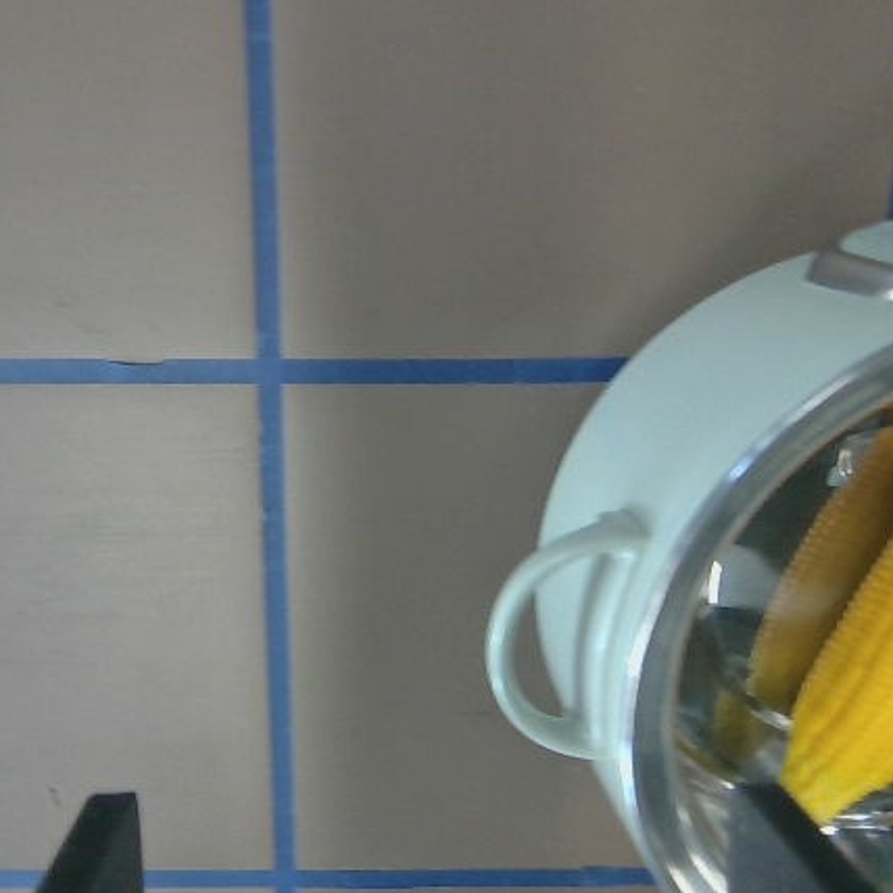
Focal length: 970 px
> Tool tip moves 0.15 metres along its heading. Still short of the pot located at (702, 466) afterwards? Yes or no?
No
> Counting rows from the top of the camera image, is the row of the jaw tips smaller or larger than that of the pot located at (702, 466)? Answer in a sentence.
The row number is larger for the jaw tips.
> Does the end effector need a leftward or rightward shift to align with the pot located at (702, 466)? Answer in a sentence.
For alignment with the pot located at (702, 466), the direction of travel is right.
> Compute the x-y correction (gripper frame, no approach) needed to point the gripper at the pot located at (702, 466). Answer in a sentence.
Aligning the claw with the pot located at (702, 466) in the gripper's own frame takes 0.085 metres right and 0.045 metres up.
